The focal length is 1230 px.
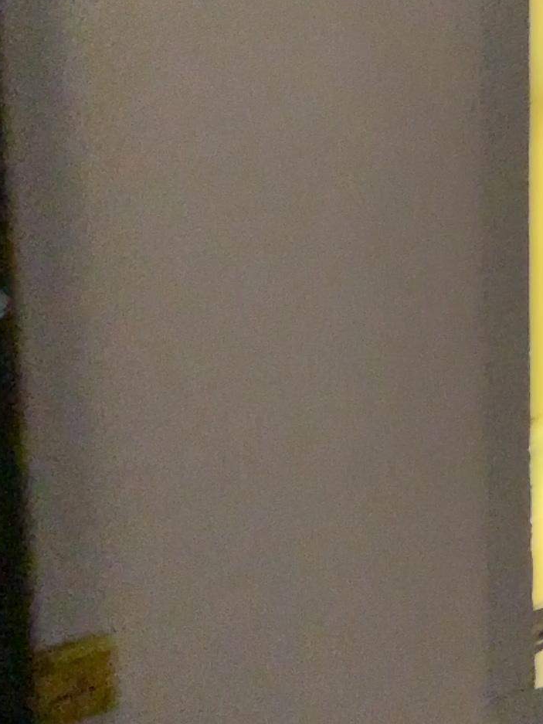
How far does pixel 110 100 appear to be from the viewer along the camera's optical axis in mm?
1835

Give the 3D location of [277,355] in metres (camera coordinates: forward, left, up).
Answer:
(2.06, -0.01, 0.01)

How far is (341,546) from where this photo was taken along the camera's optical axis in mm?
2172

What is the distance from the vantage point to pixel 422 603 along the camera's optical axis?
90.8 inches

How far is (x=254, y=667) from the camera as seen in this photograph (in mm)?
2070

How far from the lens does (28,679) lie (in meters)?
1.70

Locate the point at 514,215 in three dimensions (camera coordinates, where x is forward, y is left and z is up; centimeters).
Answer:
(241, -48, 29)

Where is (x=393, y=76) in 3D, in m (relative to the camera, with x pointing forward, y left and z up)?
(2.19, -0.22, 0.51)

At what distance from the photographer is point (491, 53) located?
2353mm

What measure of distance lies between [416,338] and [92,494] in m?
0.72

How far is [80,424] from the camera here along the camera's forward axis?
6.03 ft

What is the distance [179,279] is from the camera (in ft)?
6.35

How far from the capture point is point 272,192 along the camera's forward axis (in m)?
2.04
